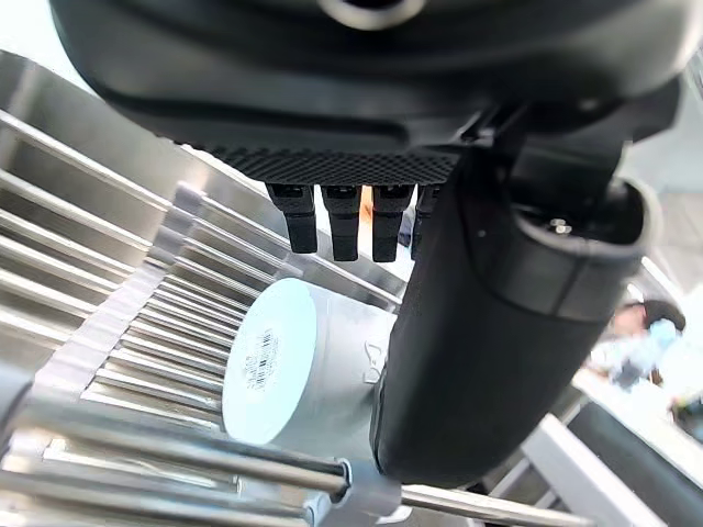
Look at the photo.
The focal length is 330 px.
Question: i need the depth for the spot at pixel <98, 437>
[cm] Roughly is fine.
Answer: The camera sees the spot at pixel <98, 437> at a depth of 7 centimetres.

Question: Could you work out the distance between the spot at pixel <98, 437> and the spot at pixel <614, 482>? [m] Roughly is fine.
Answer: Between the spot at pixel <98, 437> and the spot at pixel <614, 482>, the distance is 0.23 metres.

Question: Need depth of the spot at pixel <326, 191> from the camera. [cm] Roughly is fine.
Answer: The depth of the spot at pixel <326, 191> is 12 centimetres.

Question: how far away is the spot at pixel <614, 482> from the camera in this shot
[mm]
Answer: The spot at pixel <614, 482> sits 178 millimetres from the camera.

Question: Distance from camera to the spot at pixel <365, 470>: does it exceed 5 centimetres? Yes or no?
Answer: yes

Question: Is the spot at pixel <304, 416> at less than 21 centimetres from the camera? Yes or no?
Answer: yes

